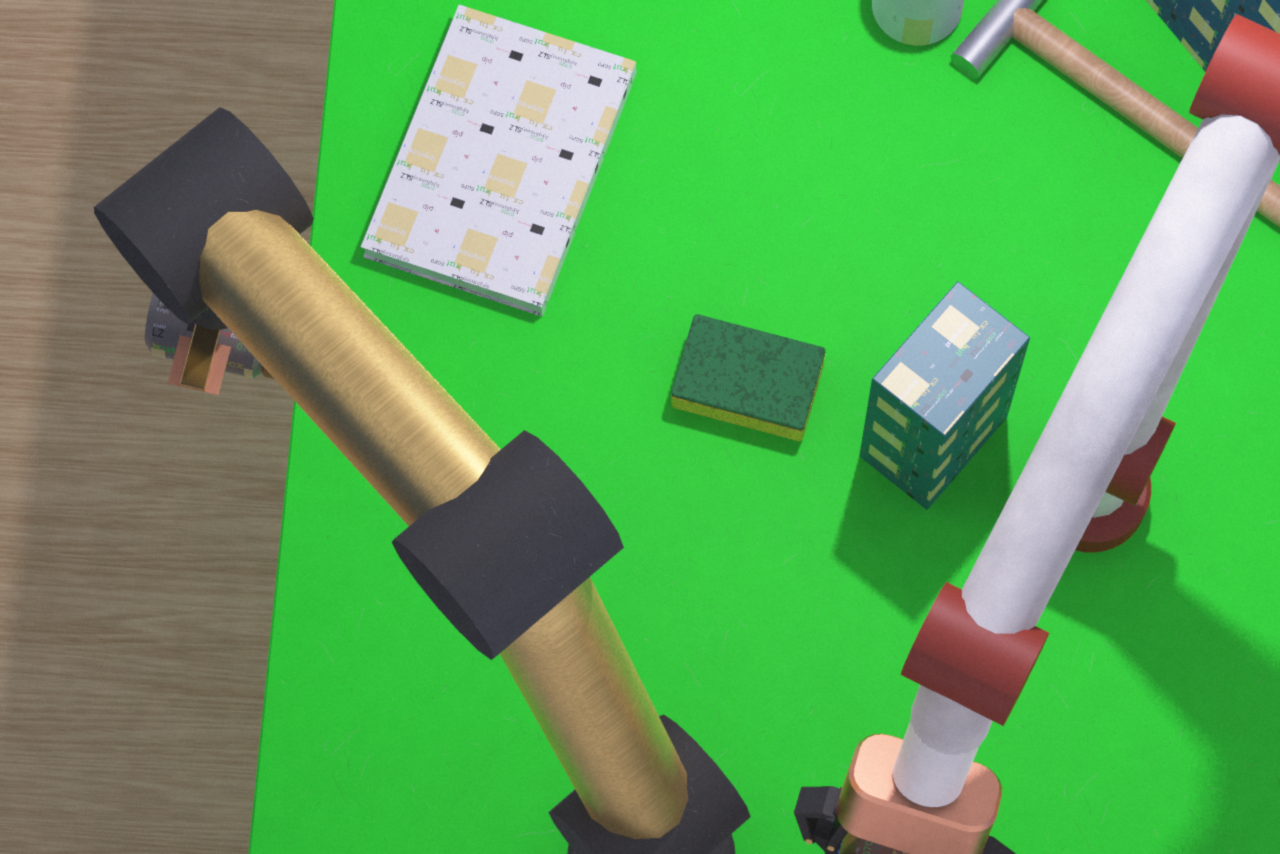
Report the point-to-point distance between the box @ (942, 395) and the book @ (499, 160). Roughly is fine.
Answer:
42 cm
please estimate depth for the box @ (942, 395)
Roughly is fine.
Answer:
233 cm
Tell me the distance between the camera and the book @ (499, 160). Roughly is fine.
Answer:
256 cm
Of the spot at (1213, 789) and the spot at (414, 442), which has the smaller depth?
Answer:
The spot at (414, 442)
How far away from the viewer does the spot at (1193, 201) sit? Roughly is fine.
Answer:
202 cm
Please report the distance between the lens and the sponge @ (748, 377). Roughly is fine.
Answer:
249 cm
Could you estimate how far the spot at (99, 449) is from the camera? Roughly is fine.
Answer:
327 cm
